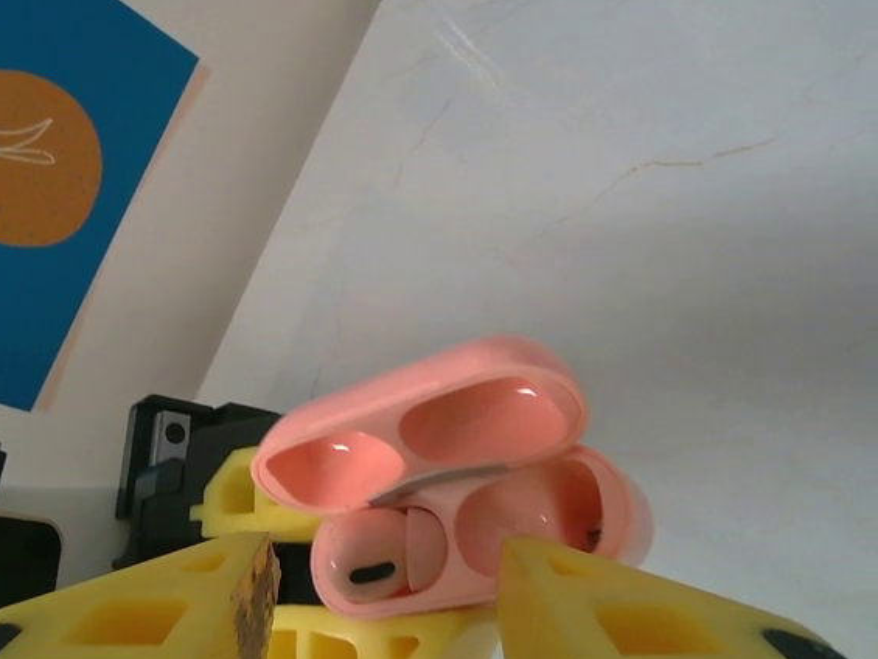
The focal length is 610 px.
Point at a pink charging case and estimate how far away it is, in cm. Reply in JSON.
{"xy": [451, 456], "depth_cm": 10.0}
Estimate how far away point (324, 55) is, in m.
0.737
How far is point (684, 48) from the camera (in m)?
0.356
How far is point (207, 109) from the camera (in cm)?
66.5
